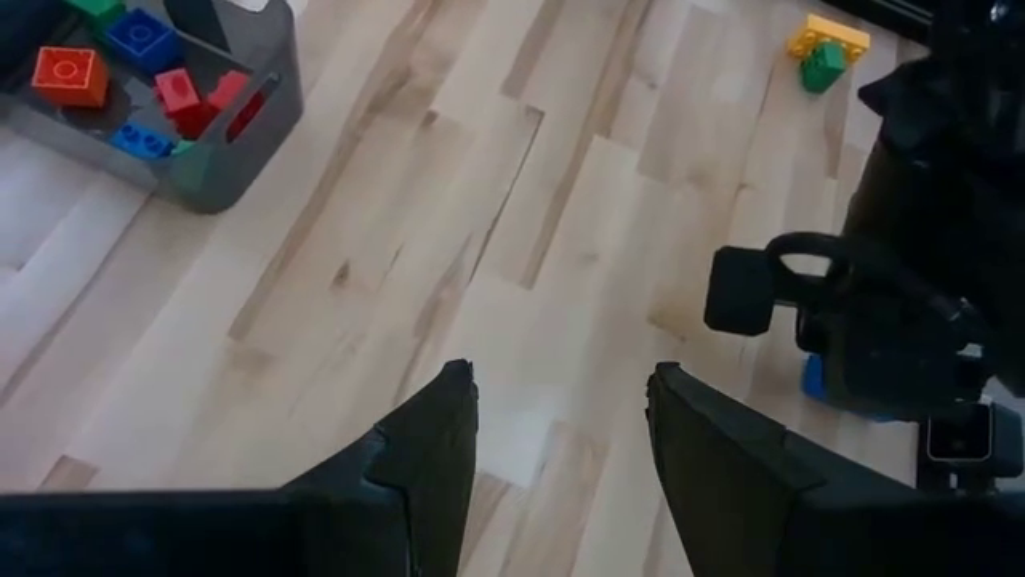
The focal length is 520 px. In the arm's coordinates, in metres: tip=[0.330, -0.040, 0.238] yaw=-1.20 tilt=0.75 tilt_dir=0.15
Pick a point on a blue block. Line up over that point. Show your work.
Blue block: at (144, 39)
Going straight down, the gripper lands at: (459, 461)
Offset right in the picture ≈ -0.238 m
Offset up in the picture ≈ 0.284 m
Picture right, in the arm's axes = (cos(yaw), sin(yaw)) = (cos(-1.20), sin(-1.20)) = (0.362, -0.932)
Picture up, in the arm's axes = (-sin(yaw), cos(yaw)) = (0.932, 0.362)
Move = offset right × picture right + offset up × picture up = -0.238 × (0.362, -0.932) + 0.284 × (0.932, 0.362) = (0.179, 0.325) m
Target = tip + move = (0.330, -0.040) + (0.179, 0.325) = (0.509, 0.285) m
Length of the move = √(0.179² + 0.325²) = 0.371 m
Already lined up (within 0.02 m)? 0.371 ≥ 0.02, so no
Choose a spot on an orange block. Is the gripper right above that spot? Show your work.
Orange block: at (72, 74)
Going straight down, the gripper lands at: (459, 461)
Offset right in the picture ≈ -0.272 m
Offset up in the picture ≈ 0.244 m
Picture right, in the arm's axes = (cos(yaw), sin(yaw)) = (cos(-1.20), sin(-1.20)) = (0.362, -0.932)
Picture up, in the arm's axes = (-sin(yaw), cos(yaw)) = (0.932, 0.362)
Move = offset right × picture right + offset up × picture up = -0.272 × (0.362, -0.932) + 0.244 × (0.932, 0.362) = (0.129, 0.342) m
Target = tip + move = (0.330, -0.040) + (0.129, 0.342) = (0.459, 0.302) m
Length of the move = √(0.129² + 0.342²) = 0.366 m
Lined up (within 0.02 m)? 0.366 ≥ 0.02, so no
